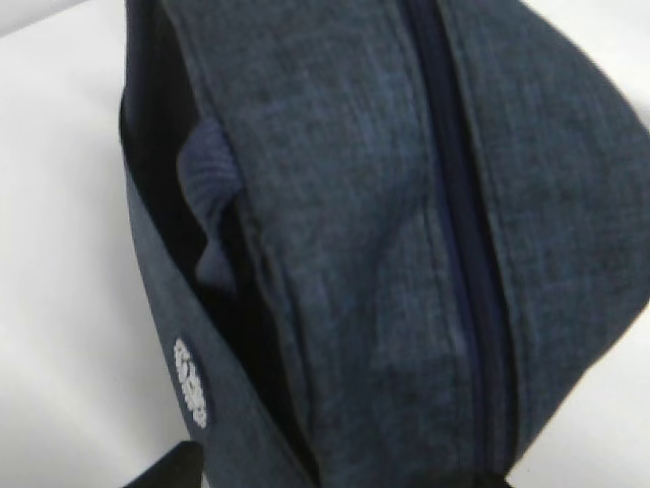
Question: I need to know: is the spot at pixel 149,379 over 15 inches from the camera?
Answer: no

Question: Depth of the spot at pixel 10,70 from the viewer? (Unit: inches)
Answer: about 16.9 inches

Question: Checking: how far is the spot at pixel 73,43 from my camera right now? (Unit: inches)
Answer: about 18.0 inches

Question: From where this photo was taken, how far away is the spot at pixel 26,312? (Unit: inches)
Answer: about 11.7 inches

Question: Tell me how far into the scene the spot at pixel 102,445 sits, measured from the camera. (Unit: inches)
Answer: about 10.1 inches

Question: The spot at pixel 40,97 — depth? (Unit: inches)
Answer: about 16.3 inches

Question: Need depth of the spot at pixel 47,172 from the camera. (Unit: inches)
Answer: about 14.4 inches

